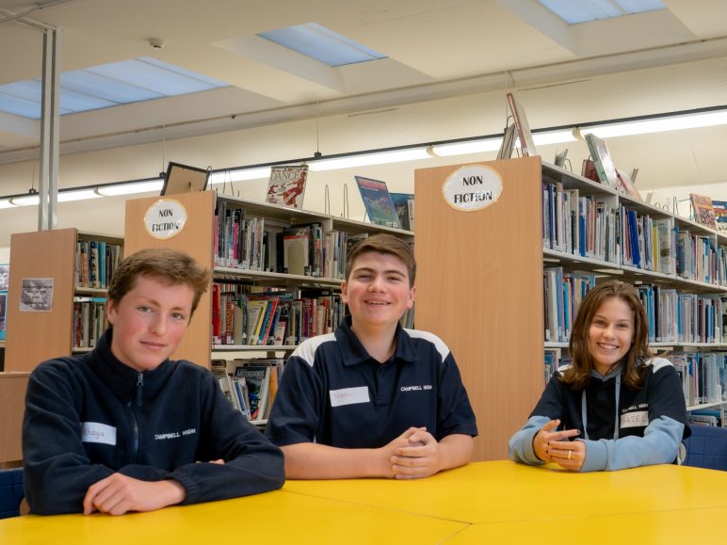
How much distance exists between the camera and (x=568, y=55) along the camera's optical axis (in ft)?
23.8

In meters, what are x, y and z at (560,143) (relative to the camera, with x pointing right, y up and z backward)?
(1.95, 1.27, -8.31)

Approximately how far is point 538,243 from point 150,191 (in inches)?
308

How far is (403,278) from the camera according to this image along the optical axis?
2313mm

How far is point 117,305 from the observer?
1763 mm

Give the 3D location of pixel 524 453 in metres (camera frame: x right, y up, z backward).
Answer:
(0.42, -0.48, -2.22)

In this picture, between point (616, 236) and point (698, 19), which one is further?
point (698, 19)

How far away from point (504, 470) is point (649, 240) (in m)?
3.34

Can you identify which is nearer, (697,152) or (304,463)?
(304,463)

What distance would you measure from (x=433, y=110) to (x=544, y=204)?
5025mm

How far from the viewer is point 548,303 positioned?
3717mm

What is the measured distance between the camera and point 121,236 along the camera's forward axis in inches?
244

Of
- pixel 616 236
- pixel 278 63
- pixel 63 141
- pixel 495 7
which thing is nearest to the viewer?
pixel 616 236

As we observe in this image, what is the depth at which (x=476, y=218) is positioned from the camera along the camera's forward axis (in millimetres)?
3572

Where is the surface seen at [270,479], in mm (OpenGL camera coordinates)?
(-192, -428, -1739)

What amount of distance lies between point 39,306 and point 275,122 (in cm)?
413

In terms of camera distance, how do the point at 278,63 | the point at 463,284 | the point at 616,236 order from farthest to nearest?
1. the point at 278,63
2. the point at 616,236
3. the point at 463,284

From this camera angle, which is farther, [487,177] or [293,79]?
[293,79]

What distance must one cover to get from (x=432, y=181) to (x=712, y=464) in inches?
64.2

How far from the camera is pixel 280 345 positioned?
522 centimetres

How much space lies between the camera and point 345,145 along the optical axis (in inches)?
354

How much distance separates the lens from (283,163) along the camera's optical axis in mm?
9160

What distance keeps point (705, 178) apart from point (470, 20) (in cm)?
294
